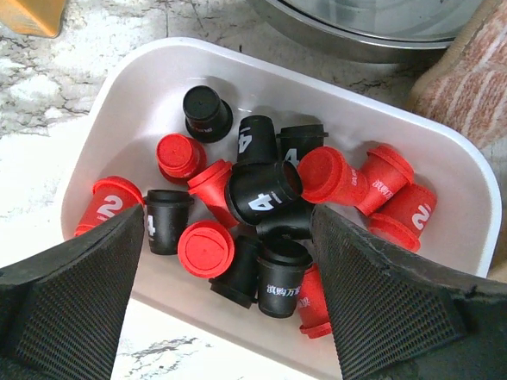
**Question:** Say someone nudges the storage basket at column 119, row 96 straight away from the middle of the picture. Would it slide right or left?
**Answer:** left

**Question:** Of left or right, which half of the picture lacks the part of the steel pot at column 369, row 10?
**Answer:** left

